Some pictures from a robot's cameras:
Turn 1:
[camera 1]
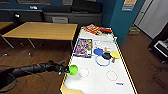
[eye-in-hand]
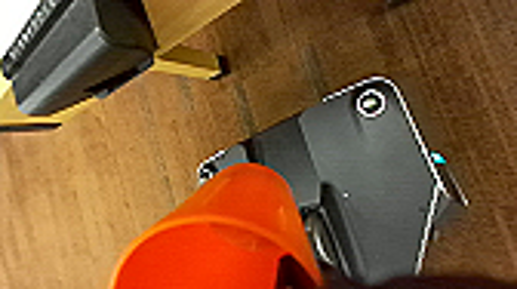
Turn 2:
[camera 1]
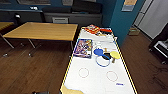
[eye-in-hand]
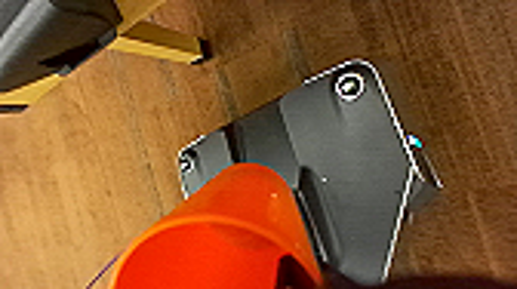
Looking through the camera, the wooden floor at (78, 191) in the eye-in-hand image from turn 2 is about 192 cm away.
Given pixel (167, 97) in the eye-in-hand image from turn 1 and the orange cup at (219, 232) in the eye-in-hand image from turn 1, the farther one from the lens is pixel (167, 97) in the eye-in-hand image from turn 1.
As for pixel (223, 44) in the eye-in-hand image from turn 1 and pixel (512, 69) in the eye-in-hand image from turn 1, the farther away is pixel (223, 44) in the eye-in-hand image from turn 1.
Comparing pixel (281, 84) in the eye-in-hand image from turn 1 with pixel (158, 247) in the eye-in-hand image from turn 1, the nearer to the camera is pixel (158, 247) in the eye-in-hand image from turn 1.
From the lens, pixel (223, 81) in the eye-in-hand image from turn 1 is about 118 cm away.
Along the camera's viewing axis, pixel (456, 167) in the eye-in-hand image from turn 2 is 72 cm out.
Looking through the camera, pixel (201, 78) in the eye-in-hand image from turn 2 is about 117 cm away.
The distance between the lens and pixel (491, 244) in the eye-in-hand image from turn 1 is 71 cm.
